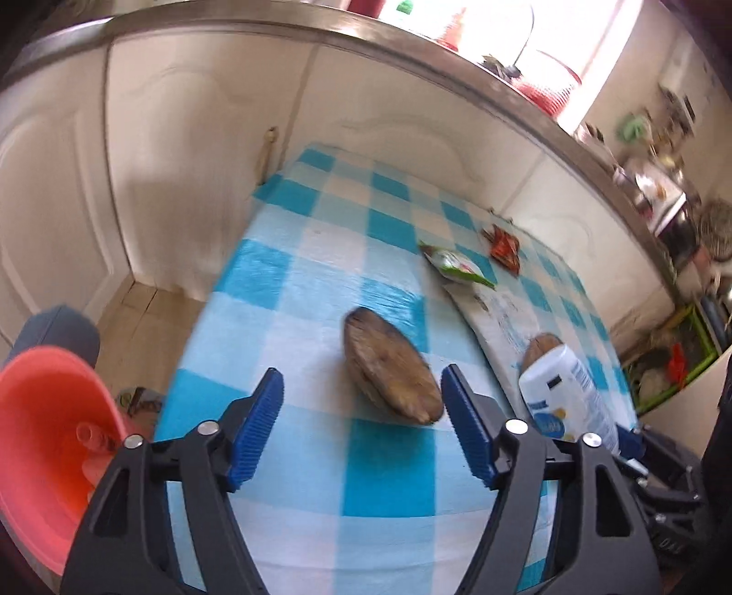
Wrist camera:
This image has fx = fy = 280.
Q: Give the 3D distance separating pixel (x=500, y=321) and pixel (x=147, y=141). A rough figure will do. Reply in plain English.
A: Estimated: 626 mm.
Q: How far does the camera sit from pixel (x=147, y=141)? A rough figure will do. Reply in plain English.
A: 347 mm from the camera.
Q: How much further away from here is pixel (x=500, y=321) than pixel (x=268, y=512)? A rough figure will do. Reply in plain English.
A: Roughly 135 mm.
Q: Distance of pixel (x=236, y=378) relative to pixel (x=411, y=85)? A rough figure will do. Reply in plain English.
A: 413 mm or so.
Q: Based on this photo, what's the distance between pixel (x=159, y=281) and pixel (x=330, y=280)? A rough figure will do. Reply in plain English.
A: About 718 mm.
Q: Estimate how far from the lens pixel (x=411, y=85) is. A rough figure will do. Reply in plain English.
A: 311 mm or so.
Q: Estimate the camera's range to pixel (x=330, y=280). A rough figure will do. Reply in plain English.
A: That's 205 mm.
